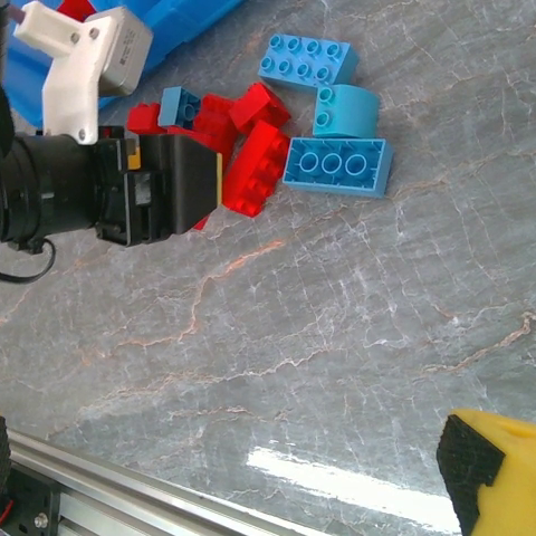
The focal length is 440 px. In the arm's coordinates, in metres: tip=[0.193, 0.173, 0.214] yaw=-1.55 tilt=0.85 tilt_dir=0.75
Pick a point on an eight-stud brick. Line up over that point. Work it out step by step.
Eight-stud brick: pixel (312, 58)
Going straight down, the gripper lands at: (432, 364)
Error right in the image ≈ -0.059 m
Error up in the image ≈ 0.203 m
Image right, in the arm's axes = (cos(yaw), sin(yaw)) = (cos(-1.55), sin(-1.55)) = (0.021, -1.000)
Image up, in the arm's axes = (-sin(yaw), cos(yaw)) = (1.000, 0.021)
Move = error right * image right + error up * image up = -0.059 * (0.021, -1.000) + 0.203 * (1.000, 0.021) = (0.202, 0.063) m
New position = tip + move = (0.193, 0.173) + (0.202, 0.063) = (0.395, 0.236) m
Distance to move = sqrt(0.202^2 + 0.063^2) = 0.212 m
Lined up before the move (within 0.02 m)? 0.212 >= 0.02, so no
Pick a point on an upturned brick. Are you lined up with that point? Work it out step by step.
Upturned brick: pixel (338, 166)
Going straight down, the gripper lands at: (432, 364)
Error right in the image ≈ -0.041 m
Error up in the image ≈ 0.121 m
Image right, in the arm's axes = (cos(yaw), sin(yaw)) = (cos(-1.55), sin(-1.55)) = (0.021, -1.000)
Image up, in the arm's axes = (-sin(yaw), cos(yaw)) = (1.000, 0.021)
Move = error right * image right + error up * image up = -0.041 * (0.021, -1.000) + 0.121 * (1.000, 0.021) = (0.120, 0.044) m
New position = tip + move = (0.193, 0.173) + (0.120, 0.044) = (0.313, 0.217) m
Distance to move = sqrt(0.120^2 + 0.044^2) = 0.128 m
Lined up (within 0.02 m)? 0.128 >= 0.02, so no
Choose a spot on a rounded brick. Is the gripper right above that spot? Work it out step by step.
Rounded brick: pixel (347, 108)
Going straight down, the gripper lands at: (432, 364)
Error right in the image ≈ -0.034 m
Error up in the image ≈ 0.157 m
Image right, in the arm's axes = (cos(yaw), sin(yaw)) = (cos(-1.55), sin(-1.55)) = (0.021, -1.000)
Image up, in the arm's axes = (-sin(yaw), cos(yaw)) = (1.000, 0.021)
Move = error right * image right + error up * image up = -0.034 * (0.021, -1.000) + 0.157 * (1.000, 0.021) = (0.156, 0.037) m
New position = tip + move = (0.193, 0.173) + (0.156, 0.037) = (0.349, 0.210) m
Distance to move = sqrt(0.156^2 + 0.037^2) = 0.160 m
Lined up (within 0.02 m)? 0.160 >= 0.02, so no
